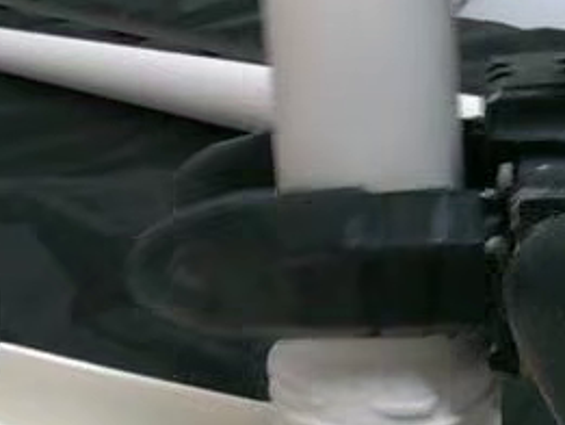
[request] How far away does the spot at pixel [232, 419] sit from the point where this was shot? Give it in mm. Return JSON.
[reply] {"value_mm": 211}
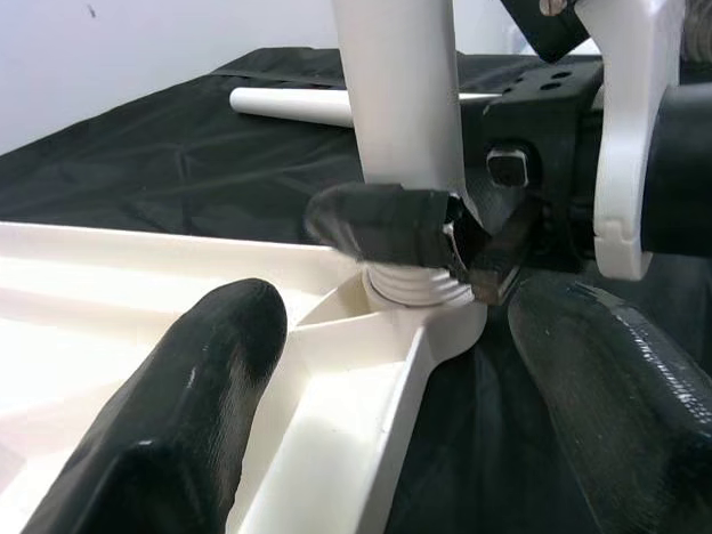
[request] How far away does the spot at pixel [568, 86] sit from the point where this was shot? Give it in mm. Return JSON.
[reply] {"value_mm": 125}
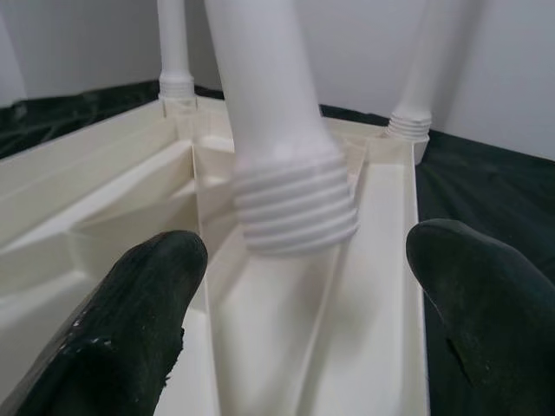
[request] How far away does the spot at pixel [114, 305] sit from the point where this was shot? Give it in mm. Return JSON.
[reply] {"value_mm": 62}
